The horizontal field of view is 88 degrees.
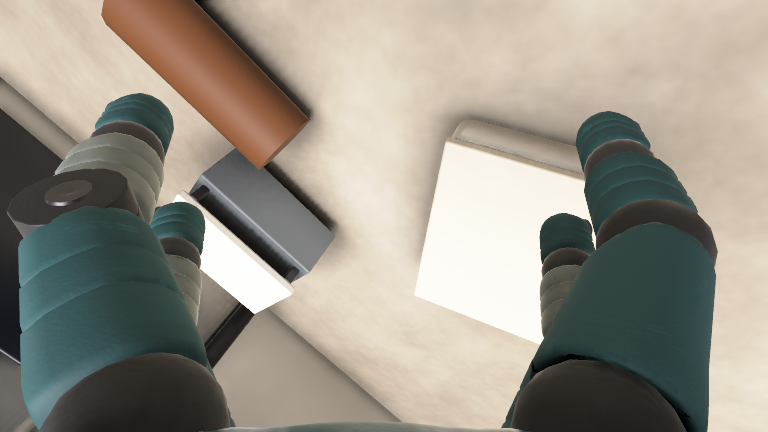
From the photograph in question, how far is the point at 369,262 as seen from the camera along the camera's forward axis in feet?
1.34

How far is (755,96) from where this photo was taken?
19.7cm

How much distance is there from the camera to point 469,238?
0.28 metres

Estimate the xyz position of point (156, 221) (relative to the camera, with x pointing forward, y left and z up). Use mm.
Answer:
(125, 72, -2)

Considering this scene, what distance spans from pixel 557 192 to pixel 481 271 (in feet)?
0.30

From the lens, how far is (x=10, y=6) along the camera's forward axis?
0.38 m

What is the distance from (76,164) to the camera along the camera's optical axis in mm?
78

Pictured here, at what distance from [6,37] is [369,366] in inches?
22.37

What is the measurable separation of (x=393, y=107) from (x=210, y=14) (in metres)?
0.15

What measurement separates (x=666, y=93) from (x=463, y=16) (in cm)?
11.7

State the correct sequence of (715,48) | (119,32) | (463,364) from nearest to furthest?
(715,48) → (119,32) → (463,364)

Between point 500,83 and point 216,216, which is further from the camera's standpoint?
point 216,216

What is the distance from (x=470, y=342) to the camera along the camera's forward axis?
1.401ft

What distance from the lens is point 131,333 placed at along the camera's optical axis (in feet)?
0.15

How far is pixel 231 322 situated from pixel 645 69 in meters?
0.46

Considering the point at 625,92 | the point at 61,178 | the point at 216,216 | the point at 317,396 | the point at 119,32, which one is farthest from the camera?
the point at 317,396

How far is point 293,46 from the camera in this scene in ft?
0.93

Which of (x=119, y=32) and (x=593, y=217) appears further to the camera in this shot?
(x=119, y=32)

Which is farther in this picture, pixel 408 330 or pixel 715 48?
pixel 408 330

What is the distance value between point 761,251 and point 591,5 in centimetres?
18.6

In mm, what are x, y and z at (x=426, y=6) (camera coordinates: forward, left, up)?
(232, -25, 123)

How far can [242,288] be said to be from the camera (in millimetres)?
361

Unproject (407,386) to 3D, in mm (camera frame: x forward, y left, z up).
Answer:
(554, -33, -238)
